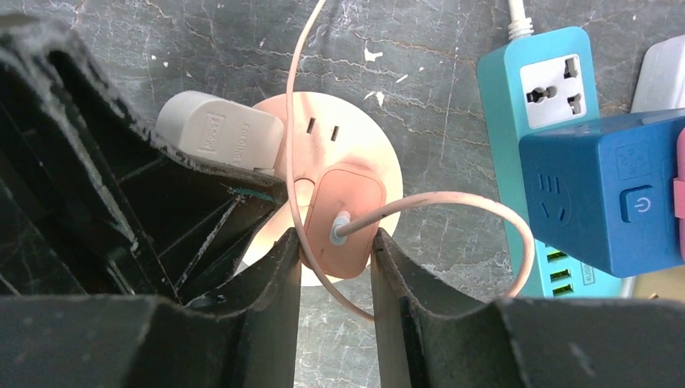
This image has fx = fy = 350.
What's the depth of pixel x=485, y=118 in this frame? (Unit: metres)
approx. 0.215 metres

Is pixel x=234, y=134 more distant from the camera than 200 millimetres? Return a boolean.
false

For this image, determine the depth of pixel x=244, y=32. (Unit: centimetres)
approx. 19.9 centimetres

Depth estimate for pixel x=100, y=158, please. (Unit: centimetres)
approx. 7.6 centimetres

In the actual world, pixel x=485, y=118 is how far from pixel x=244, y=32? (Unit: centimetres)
approx. 15.2 centimetres

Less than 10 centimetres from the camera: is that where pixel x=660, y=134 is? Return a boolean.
false

